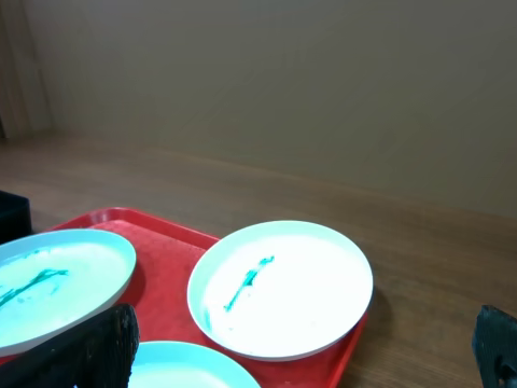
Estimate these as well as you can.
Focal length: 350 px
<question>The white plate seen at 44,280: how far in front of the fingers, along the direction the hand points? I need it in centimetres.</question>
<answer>Approx. 22.8 centimetres.</answer>
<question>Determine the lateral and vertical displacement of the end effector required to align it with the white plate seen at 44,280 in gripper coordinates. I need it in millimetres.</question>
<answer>Left by 285 millimetres and down by 172 millimetres.</answer>
